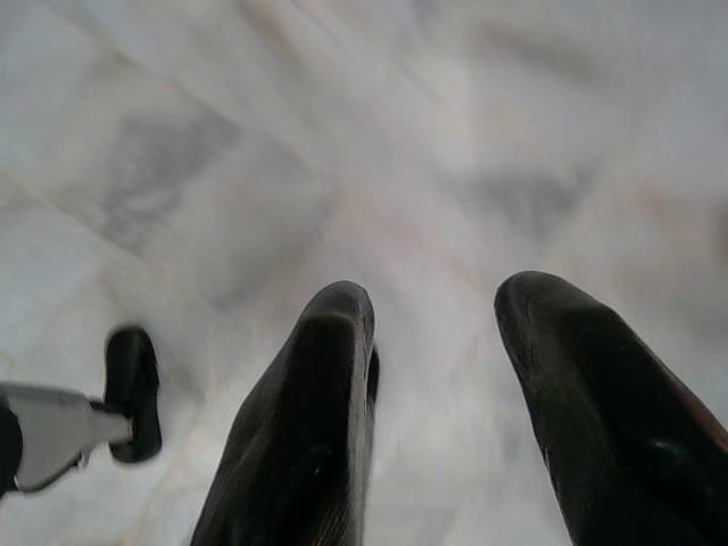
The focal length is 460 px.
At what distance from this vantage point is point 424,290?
0.655 meters

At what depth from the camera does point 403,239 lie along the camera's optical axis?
658 mm

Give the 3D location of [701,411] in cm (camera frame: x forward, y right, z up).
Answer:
(6.3, 4.5, -1.9)

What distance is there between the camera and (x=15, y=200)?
27.19 inches

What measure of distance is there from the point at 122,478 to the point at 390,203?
1.791ft

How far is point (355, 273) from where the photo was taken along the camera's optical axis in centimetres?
65.8

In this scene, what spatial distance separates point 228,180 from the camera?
26.39 inches

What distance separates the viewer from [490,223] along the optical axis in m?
0.656

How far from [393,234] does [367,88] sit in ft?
0.711

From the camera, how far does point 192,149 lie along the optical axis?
2.220 ft

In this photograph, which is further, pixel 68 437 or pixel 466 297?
pixel 466 297

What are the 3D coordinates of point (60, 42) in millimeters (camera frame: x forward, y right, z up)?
(755, -500, 371)

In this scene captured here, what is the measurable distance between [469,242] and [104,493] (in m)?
0.629

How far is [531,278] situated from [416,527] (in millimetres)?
651

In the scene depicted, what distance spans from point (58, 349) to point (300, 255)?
0.379 metres

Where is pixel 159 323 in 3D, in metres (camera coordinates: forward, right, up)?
(0.661, -0.294, -0.079)

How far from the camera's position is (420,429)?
64.4 cm

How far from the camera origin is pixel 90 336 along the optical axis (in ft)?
2.184

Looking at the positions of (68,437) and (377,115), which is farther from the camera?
(377,115)

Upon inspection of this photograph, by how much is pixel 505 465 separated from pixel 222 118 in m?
0.638

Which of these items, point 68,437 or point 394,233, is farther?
point 394,233
